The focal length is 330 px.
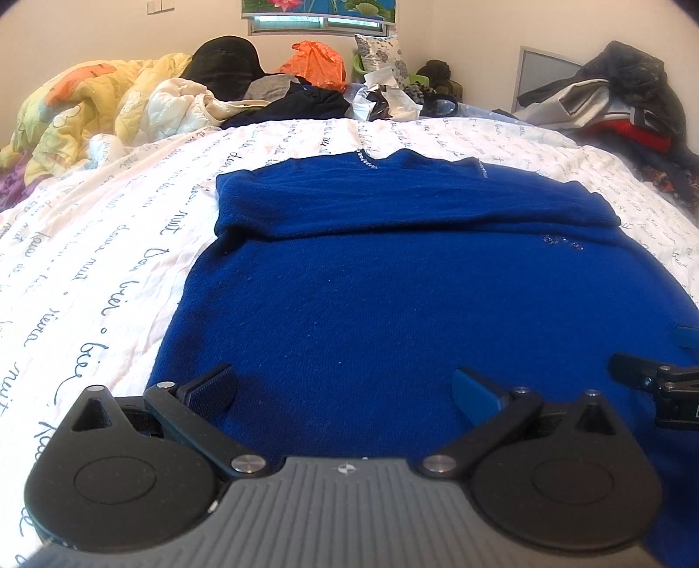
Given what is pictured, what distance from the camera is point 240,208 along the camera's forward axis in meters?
0.230

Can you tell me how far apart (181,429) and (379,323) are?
0.119 m

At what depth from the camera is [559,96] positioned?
3.564 feet

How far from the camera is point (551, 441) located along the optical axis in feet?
0.194

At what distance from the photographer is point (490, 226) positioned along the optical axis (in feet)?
0.824

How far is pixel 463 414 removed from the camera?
12.9cm

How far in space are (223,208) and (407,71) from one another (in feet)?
9.059

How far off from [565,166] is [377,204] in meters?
0.443

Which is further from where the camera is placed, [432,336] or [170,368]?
[432,336]

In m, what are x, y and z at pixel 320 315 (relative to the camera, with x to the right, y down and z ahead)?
(-0.013, 0.013, 0.175)

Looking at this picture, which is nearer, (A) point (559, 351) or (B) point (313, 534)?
(B) point (313, 534)

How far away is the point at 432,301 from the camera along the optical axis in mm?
185

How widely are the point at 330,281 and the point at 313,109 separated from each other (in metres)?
0.616

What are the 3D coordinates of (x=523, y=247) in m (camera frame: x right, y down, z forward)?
(0.145, -0.036, 0.235)

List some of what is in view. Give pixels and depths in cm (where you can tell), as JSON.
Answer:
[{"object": "orange bag", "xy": [315, 61], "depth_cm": 121.1}, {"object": "blue knit sweater", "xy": [385, 297], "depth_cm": 18.7}, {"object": "yellow quilt", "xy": [88, 105]}]

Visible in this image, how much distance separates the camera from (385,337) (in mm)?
164

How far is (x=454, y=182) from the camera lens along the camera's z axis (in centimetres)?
32.1

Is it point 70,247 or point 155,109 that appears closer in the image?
point 70,247
